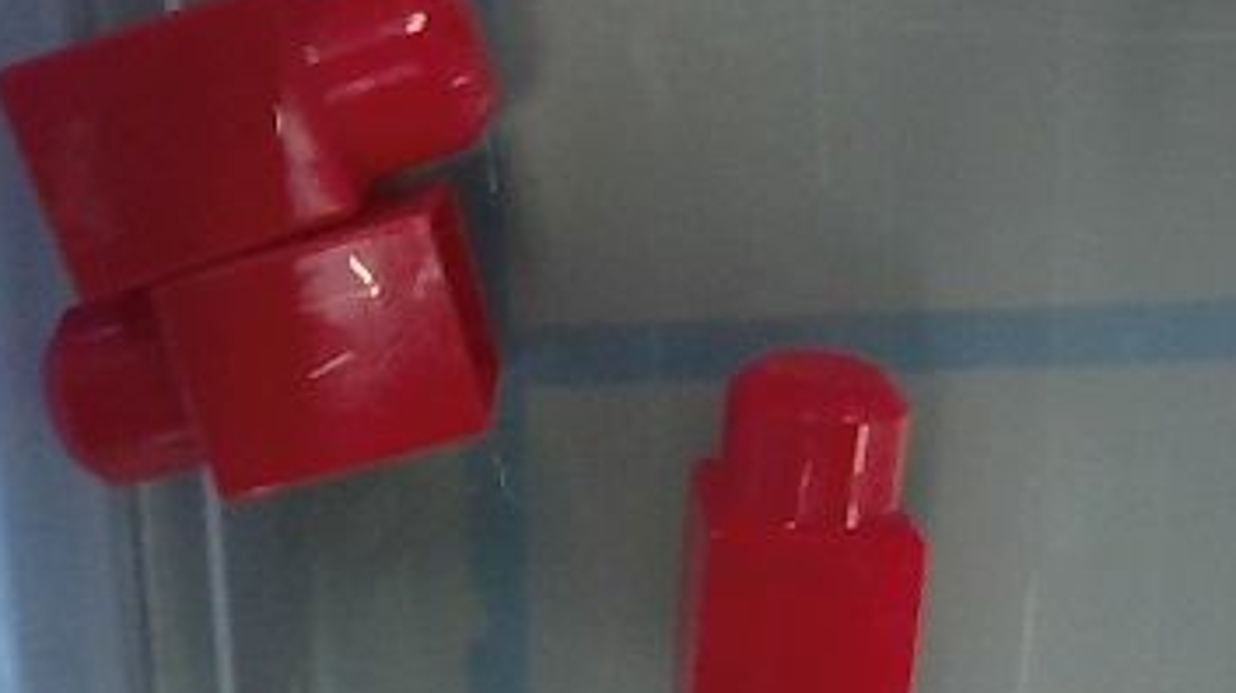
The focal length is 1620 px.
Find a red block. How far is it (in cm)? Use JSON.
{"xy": [807, 554], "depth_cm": 22.0}
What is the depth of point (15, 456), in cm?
22.3
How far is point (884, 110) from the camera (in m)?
0.247
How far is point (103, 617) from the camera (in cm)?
25.0
